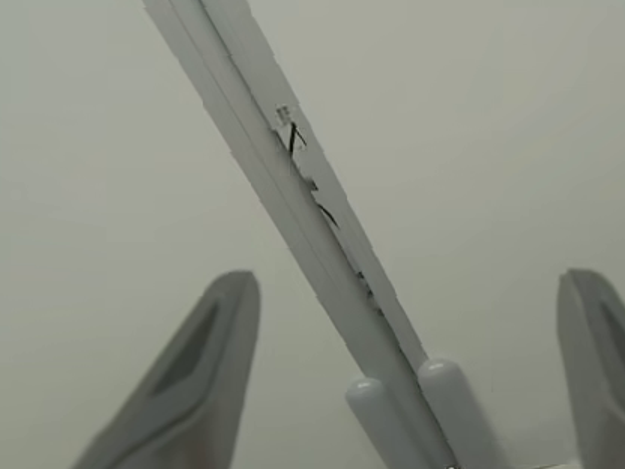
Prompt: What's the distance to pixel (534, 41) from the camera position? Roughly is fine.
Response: ~50 centimeters

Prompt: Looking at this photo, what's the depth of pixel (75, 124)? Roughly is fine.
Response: ~60 centimeters

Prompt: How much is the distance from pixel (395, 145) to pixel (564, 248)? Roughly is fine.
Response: ~16 centimeters

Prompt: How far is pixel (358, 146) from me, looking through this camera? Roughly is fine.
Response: ~57 centimeters

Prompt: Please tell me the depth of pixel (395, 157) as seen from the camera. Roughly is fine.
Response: ~57 centimeters

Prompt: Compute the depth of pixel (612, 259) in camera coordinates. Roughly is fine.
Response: ~57 centimeters

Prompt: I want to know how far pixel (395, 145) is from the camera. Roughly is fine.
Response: ~56 centimeters

